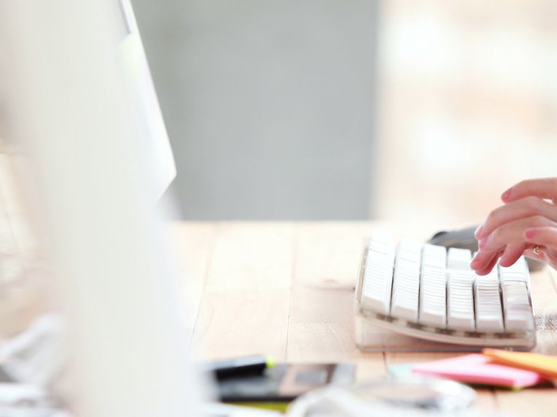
relative depth the white keyboard @ (443, 296) wrt the spot at pixel (17, 19) - 393 mm
the spot at pixel (59, 164) camera distance - 863 mm
spatial distance the spot at pixel (2, 66) to the white keyboard @ (443, 296) - 500 mm
depth at the spot at pixel (2, 66) - 874 mm
